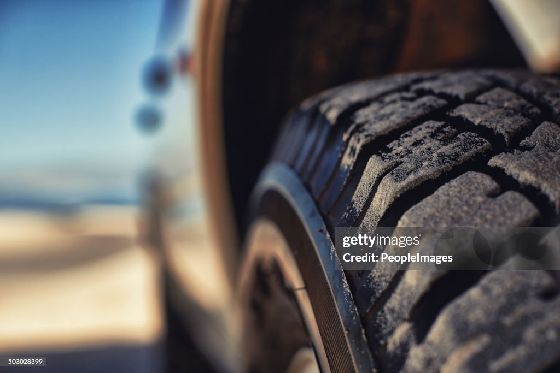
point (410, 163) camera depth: 30 centimetres
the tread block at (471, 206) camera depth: 27 centimetres
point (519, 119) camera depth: 31 centimetres
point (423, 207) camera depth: 28 centimetres
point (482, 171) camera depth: 28 centimetres
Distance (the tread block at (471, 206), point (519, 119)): 7 centimetres
